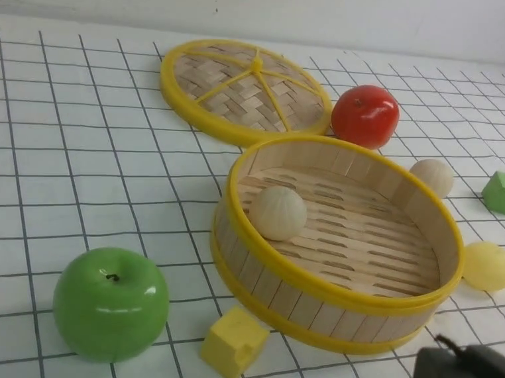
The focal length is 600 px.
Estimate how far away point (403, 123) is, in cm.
87.3
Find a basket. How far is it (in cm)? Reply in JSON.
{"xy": [369, 252], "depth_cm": 57.8}
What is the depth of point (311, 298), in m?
0.46
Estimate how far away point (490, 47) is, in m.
1.07
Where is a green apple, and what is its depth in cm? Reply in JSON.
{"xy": [110, 295], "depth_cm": 39.8}
